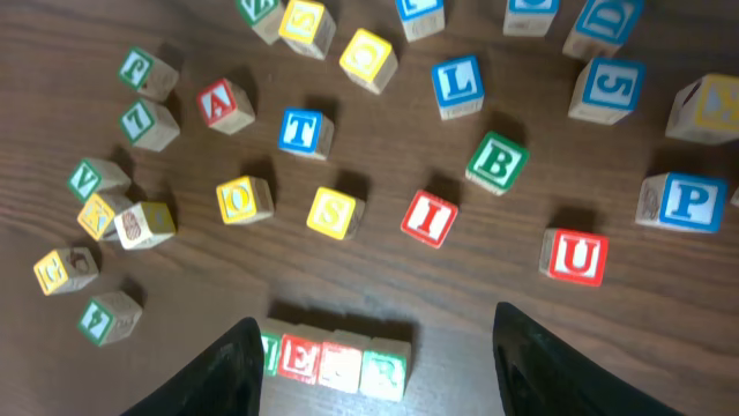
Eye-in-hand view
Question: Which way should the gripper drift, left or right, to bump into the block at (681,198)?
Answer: right

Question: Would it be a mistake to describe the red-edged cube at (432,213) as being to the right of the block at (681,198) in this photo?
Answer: yes

